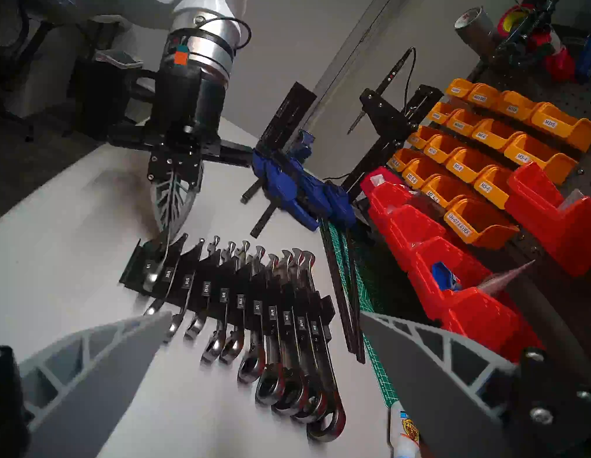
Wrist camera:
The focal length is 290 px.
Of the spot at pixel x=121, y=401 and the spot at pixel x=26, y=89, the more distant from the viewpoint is the spot at pixel x=26, y=89.
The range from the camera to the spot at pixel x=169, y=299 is 24.2cm.
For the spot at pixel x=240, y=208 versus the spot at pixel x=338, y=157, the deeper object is the spot at pixel x=338, y=157.
